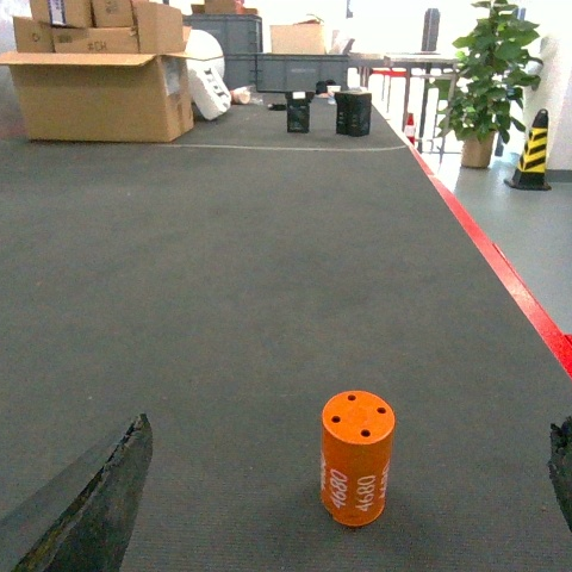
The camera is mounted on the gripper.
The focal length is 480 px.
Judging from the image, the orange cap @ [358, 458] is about 8.8 centimetres long.
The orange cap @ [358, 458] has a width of 4.1 centimetres.
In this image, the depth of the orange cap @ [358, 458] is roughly 27.6 centimetres.
